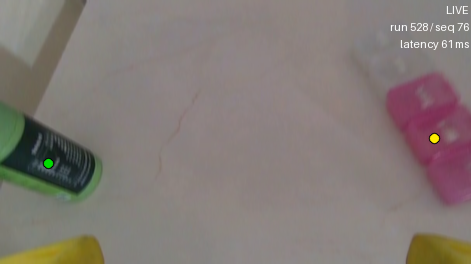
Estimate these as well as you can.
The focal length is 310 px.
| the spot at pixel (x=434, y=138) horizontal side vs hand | Right. |
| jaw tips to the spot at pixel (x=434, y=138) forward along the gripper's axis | 4.0 inches. |
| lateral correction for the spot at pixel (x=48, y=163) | Left. |
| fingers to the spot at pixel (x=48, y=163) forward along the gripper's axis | 5.2 inches. |
